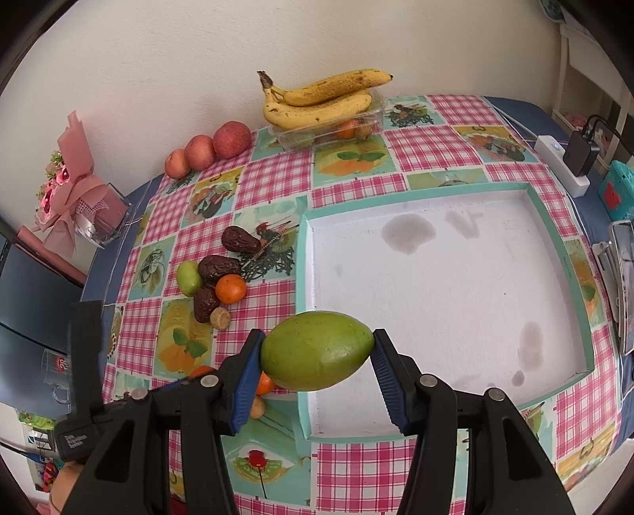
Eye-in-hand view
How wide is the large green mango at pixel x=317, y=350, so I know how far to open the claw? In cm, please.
My estimate is 5.0 centimetres.

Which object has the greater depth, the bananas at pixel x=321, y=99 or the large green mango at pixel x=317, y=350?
The farther one is the bananas.

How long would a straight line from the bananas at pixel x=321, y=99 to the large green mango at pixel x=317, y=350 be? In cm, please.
37.2 centimetres or so.

